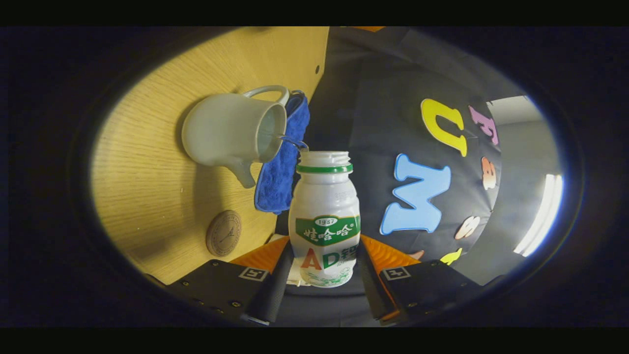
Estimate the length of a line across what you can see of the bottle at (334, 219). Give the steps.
Physical span ≈ 5.3 cm
Edges: (289, 218), (359, 220)
Span in pixels = √((359 - 289)² + (220 - 218)²) = 70 px
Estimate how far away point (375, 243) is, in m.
0.118
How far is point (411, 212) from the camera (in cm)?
47.4
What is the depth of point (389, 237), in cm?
49.1
